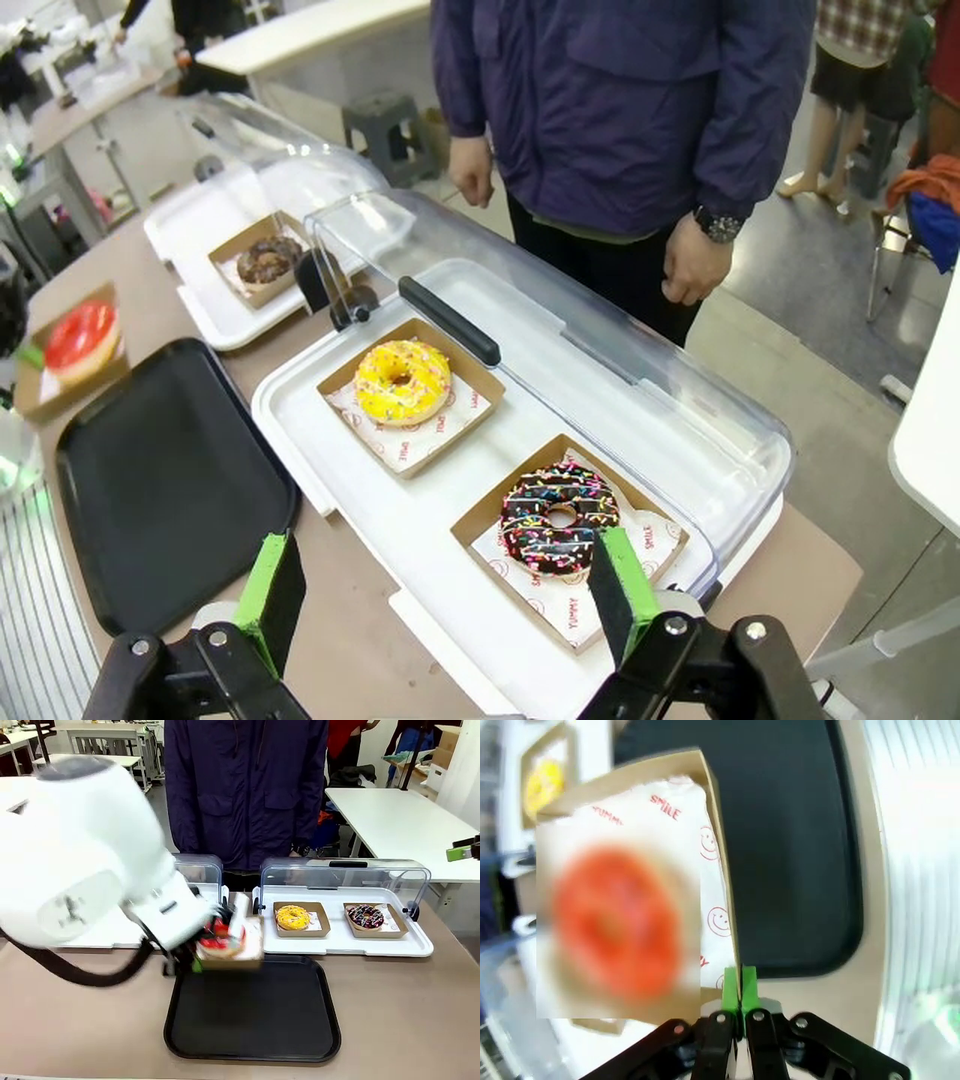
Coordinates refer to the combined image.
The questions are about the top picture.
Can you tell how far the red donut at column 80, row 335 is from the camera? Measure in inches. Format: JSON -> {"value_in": 16.8}
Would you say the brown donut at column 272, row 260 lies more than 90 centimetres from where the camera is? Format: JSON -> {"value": false}
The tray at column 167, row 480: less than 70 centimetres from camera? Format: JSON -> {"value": true}
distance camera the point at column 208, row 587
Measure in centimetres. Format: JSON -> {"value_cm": 43.0}
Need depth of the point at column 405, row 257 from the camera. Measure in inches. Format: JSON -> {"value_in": 22.5}
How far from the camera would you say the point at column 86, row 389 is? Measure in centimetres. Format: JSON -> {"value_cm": 41.7}
